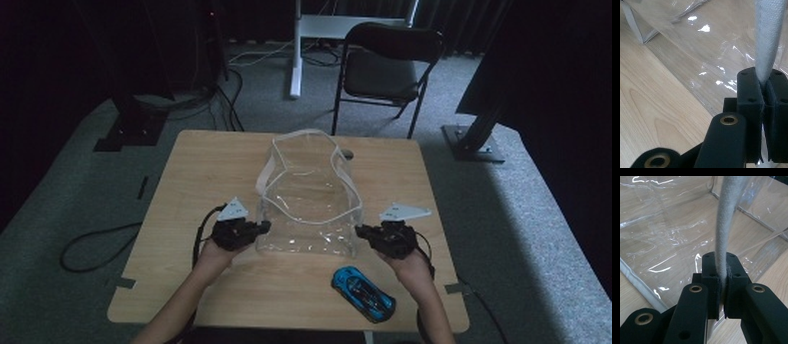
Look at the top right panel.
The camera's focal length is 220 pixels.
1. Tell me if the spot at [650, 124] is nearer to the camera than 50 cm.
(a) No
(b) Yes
b
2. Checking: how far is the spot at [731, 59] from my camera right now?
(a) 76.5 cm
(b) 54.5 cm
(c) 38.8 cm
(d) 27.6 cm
d
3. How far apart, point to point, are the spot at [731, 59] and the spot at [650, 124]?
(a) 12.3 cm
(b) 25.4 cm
a
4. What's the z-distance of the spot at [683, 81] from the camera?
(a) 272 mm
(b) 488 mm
a
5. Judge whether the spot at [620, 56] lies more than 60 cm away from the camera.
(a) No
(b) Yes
a
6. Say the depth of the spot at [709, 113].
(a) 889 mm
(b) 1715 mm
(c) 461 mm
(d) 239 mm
d
